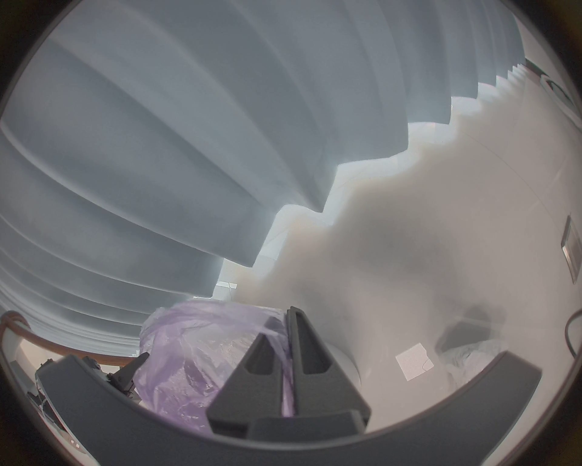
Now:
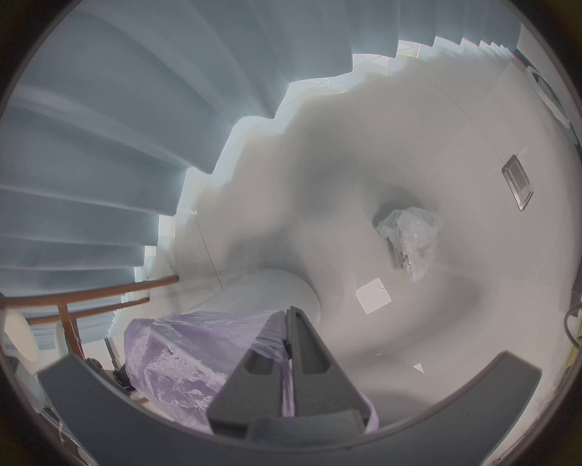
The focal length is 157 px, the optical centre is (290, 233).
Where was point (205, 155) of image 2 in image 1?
[246, 249]
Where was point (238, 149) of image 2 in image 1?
[281, 240]
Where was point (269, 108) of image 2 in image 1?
[317, 200]
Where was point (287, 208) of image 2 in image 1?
[337, 323]
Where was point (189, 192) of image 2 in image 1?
[228, 274]
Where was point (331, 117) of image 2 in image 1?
[389, 210]
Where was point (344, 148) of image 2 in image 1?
[405, 253]
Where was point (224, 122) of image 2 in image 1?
[266, 211]
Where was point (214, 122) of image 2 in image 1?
[255, 213]
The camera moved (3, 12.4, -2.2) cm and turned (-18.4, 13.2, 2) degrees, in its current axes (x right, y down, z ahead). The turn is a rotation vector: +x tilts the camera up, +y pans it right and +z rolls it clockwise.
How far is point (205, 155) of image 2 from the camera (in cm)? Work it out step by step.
Match in image 1: (246, 249)
Lens distortion: too large to triangulate
Depth by eye ≈ 33.1 cm
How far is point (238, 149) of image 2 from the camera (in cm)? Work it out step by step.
Match in image 1: (281, 240)
Lens distortion: too large to triangulate
Depth by eye ≈ 38.6 cm
